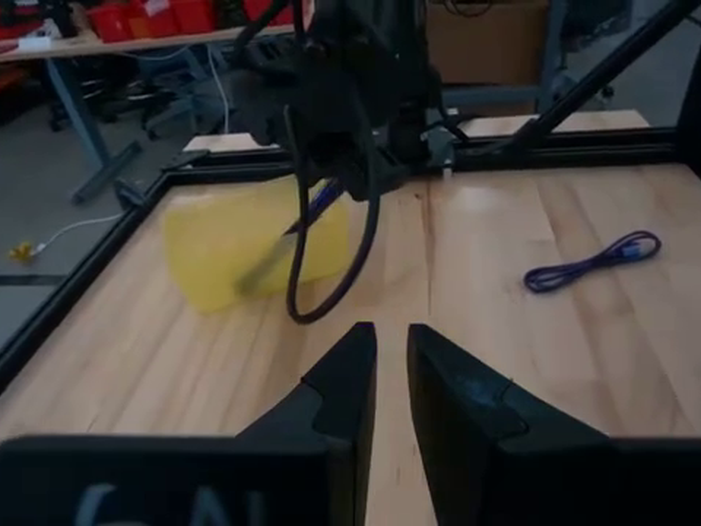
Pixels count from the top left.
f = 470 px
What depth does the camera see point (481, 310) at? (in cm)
44.3 centimeters
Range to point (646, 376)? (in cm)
36.7 centimeters
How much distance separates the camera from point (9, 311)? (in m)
1.893 meters
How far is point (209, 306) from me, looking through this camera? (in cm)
48.4 centimeters
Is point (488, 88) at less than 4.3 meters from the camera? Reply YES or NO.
YES
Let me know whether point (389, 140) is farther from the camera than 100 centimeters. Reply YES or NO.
NO
